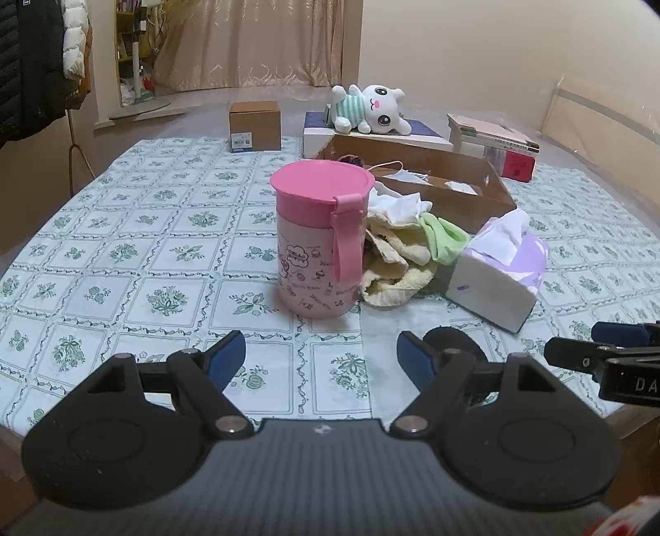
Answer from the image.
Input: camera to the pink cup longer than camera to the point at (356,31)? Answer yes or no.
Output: No
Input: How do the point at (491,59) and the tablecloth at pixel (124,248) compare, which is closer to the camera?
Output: tablecloth at pixel (124,248)
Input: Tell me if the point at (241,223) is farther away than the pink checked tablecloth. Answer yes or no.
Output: Pink checked tablecloth not found
